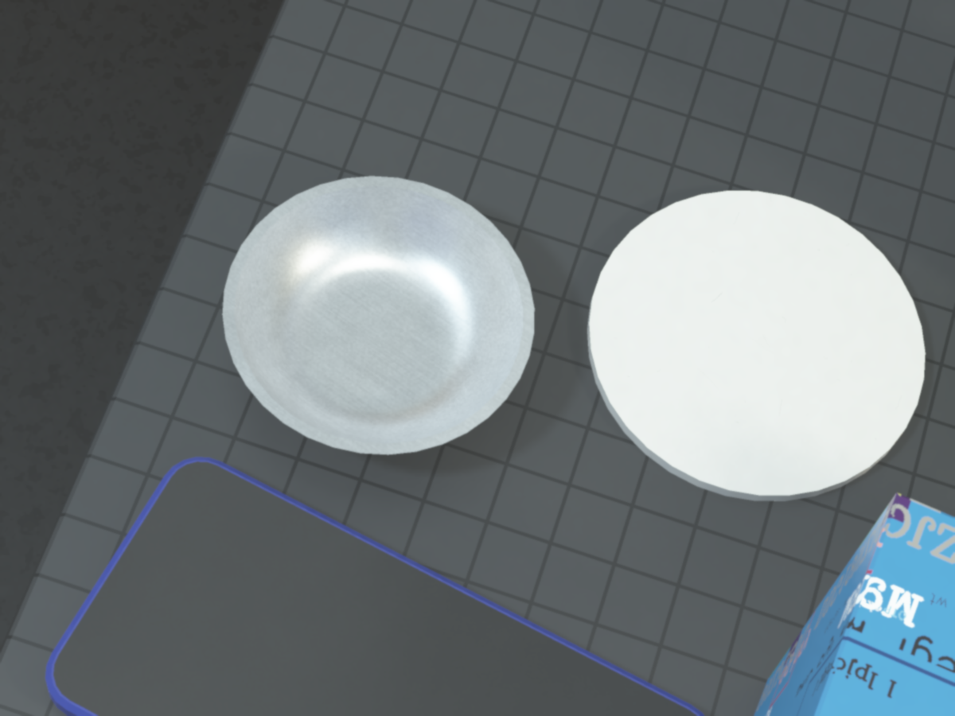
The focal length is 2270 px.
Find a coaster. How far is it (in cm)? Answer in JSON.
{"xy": [755, 345], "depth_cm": 61.2}
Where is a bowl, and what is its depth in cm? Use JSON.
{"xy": [378, 315], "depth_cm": 60.5}
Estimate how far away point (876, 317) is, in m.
0.620
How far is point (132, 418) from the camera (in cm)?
58.9
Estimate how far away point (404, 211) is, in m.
0.607
